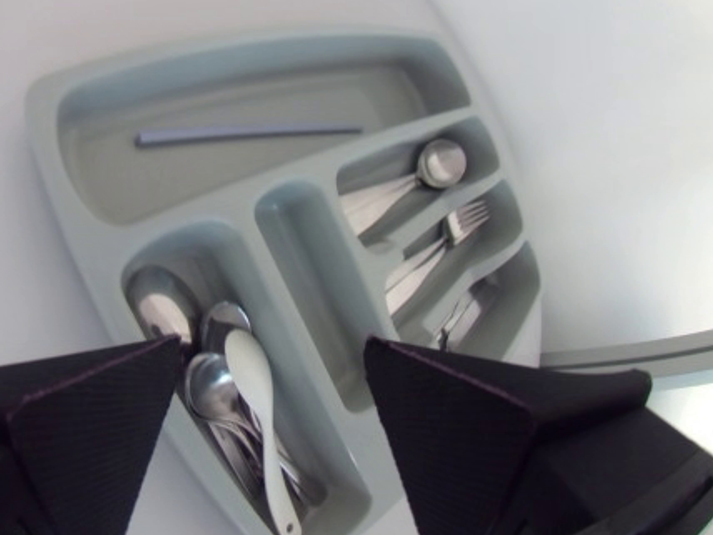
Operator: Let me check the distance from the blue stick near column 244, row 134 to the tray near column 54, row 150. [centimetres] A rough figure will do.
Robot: Around 12 cm.
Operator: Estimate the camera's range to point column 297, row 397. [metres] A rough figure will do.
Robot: Roughly 0.18 m.
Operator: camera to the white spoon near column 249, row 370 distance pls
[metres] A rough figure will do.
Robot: Around 0.17 m.
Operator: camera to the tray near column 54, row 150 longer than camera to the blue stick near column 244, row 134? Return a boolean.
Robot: False
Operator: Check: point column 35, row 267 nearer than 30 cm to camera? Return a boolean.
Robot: True
